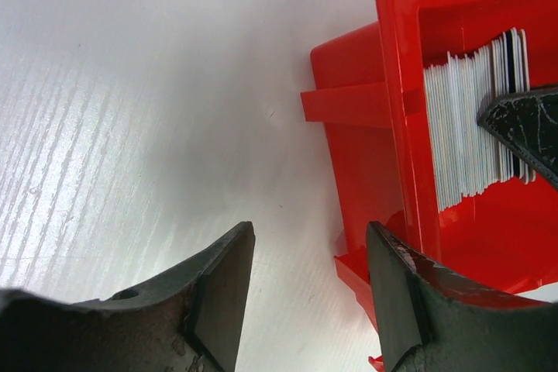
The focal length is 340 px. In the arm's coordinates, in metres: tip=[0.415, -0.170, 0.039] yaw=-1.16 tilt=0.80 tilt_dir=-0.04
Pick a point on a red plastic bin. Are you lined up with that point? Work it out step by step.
Red plastic bin: pixel (512, 238)
Where the gripper would land, going straight down: (288, 214)
Offset right in the image ≈ 0.138 m
Offset up in the image ≈ -0.025 m
Image right, in the arm's axes = (cos(yaw), sin(yaw)) = (cos(-1.16), sin(-1.16)) = (0.399, -0.917)
Image up, in the arm's axes = (-sin(yaw), cos(yaw)) = (0.917, 0.399)
Move = offset right × image right + offset up × image up = 0.138 × (0.399, -0.917) + (-0.025) × (0.917, 0.399) = (0.032, -0.137) m
Target = tip + move = (0.415, -0.170) + (0.032, -0.137) = (0.447, -0.307) m
Distance to move = √(0.032² + (-0.137)²) = 0.141 m
Lined up (within 0.02 m)? 0.141 ≥ 0.02, so no
